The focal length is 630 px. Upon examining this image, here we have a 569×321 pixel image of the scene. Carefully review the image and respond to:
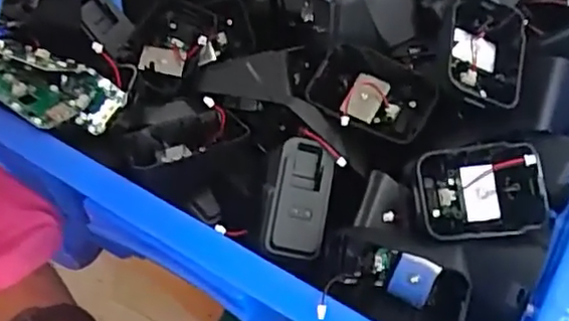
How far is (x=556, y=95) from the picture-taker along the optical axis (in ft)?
1.11

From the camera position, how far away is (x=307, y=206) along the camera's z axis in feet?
1.07

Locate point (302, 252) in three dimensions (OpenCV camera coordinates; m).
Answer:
(0.009, 0.047, 0.324)

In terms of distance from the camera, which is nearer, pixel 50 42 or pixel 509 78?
pixel 509 78

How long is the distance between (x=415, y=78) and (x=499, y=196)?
80 mm

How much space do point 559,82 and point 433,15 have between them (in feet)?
0.28

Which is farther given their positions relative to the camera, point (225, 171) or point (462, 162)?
point (225, 171)

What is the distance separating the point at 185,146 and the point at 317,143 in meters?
0.08

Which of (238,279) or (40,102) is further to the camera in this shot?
(40,102)

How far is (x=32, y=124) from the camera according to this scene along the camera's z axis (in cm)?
35.4

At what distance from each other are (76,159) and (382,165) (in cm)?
16.5

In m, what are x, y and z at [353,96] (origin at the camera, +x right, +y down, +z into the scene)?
(0.040, -0.038, 0.367)

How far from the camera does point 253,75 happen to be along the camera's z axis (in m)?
0.40

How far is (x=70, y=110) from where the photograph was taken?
1.169ft

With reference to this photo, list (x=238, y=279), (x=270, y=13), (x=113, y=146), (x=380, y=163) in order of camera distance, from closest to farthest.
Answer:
1. (x=238, y=279)
2. (x=380, y=163)
3. (x=113, y=146)
4. (x=270, y=13)

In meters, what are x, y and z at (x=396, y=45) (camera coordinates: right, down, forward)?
(0.069, -0.071, 0.387)

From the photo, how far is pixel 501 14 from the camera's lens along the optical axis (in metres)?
0.35

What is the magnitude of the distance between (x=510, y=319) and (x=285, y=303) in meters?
0.11

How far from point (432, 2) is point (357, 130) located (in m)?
0.10

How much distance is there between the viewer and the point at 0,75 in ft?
1.20

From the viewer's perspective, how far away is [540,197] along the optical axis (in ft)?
1.04

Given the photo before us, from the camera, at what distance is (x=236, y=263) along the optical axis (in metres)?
0.30

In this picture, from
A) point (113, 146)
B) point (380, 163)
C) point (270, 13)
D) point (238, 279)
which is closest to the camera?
point (238, 279)
